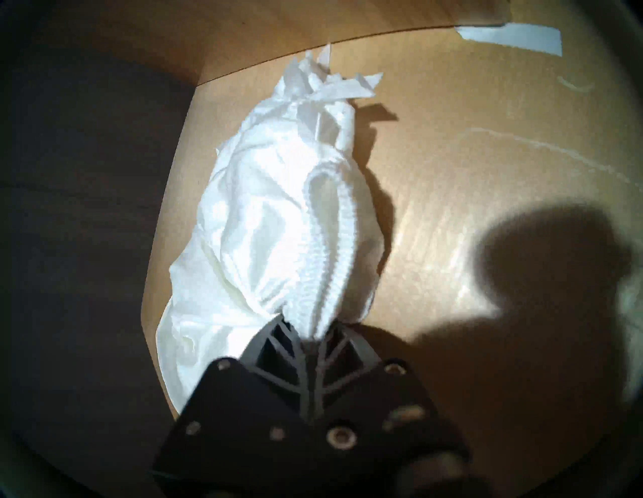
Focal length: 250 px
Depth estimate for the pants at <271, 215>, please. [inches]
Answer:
4.4 in
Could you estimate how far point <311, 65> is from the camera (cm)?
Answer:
12.5 cm
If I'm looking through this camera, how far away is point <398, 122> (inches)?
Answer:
3.8 in
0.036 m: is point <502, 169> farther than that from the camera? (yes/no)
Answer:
Yes
